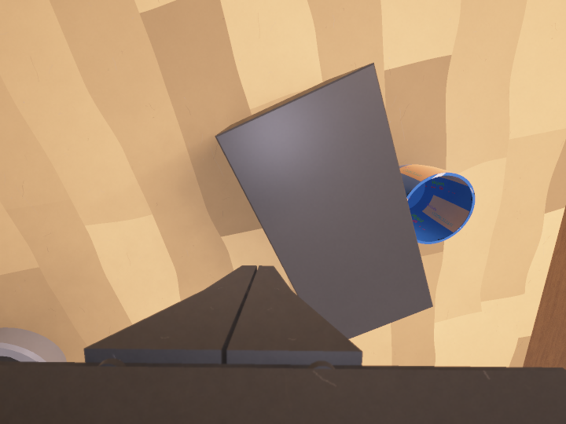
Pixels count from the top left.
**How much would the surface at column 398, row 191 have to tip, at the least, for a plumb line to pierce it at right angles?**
0°

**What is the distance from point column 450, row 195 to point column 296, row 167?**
5.9 inches

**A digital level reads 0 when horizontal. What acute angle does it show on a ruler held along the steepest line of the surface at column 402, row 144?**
0°

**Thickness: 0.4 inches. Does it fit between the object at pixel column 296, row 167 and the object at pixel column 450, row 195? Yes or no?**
no

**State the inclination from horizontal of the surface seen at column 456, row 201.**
88°

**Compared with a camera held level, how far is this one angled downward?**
67°

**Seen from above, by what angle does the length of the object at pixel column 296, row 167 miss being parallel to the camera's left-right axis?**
67°

